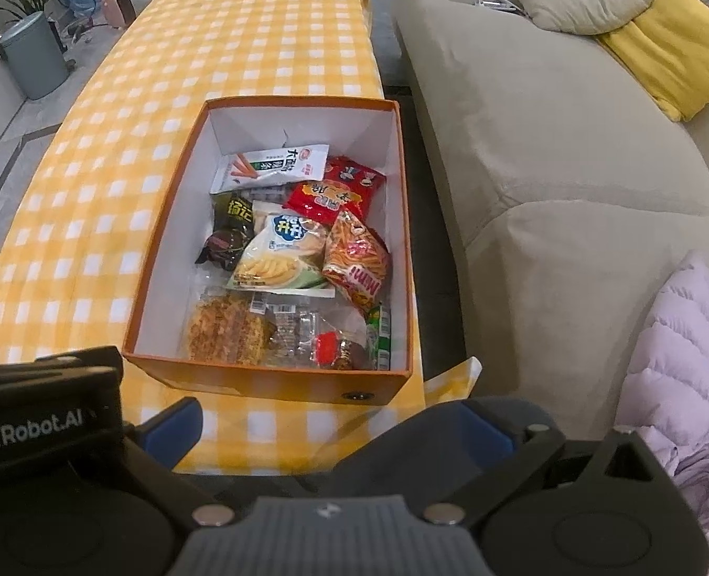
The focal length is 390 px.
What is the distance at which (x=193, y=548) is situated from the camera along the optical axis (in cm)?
4.3

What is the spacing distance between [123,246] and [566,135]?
0.686 meters

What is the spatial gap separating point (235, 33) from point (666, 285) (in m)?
0.859

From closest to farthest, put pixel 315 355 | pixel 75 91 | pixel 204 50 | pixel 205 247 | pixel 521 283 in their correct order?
pixel 315 355 < pixel 205 247 < pixel 521 283 < pixel 204 50 < pixel 75 91

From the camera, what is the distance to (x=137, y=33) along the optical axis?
2.246 feet

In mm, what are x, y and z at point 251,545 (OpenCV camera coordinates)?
(-14, 36, 46)

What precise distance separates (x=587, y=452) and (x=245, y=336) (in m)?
0.314

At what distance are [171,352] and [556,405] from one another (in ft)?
1.385

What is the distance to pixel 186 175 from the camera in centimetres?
35.3

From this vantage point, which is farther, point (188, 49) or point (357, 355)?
point (188, 49)

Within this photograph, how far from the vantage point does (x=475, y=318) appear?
0.604m

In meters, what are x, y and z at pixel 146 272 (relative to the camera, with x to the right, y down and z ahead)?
(-0.166, -0.015, 0.284)

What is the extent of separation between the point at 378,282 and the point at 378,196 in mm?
129

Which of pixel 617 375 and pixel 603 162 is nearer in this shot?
pixel 617 375

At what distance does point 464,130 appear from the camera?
2.097 feet

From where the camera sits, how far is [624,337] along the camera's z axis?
39.5cm

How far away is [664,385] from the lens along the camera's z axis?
30.0 cm

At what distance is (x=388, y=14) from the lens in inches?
60.14

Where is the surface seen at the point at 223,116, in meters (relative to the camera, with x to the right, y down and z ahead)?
(-0.145, -0.196, 0.396)

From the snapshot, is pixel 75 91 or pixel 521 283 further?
pixel 75 91

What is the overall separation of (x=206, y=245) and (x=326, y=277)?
0.478 feet

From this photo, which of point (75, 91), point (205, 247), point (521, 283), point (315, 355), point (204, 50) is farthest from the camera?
point (75, 91)

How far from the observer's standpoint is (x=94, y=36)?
1481 mm
